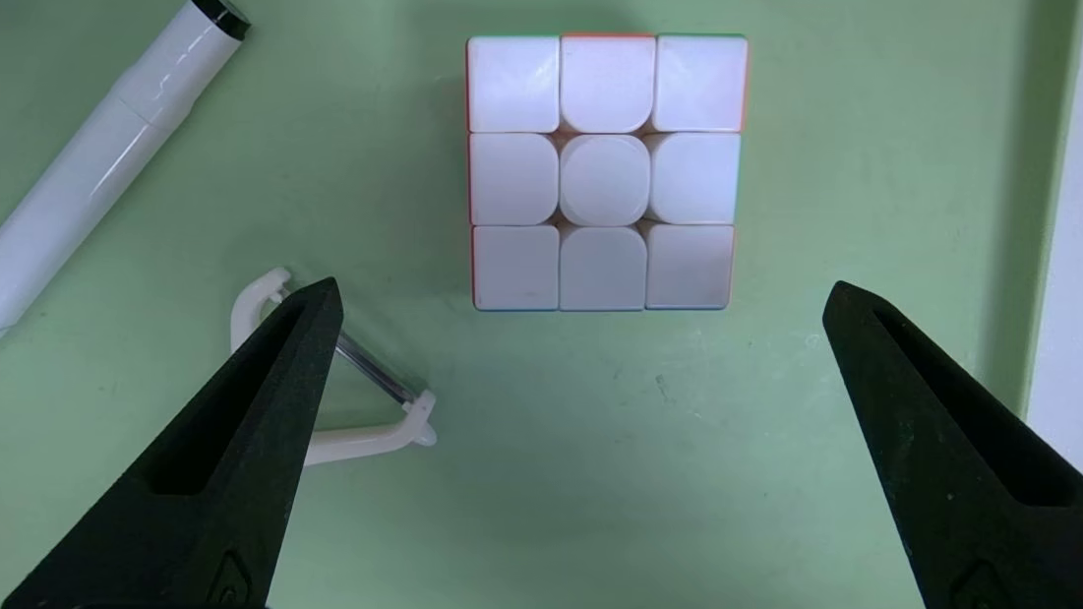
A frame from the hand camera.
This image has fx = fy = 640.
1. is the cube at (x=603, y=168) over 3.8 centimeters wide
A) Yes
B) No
B
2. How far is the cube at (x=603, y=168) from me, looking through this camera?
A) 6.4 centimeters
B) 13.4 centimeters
B
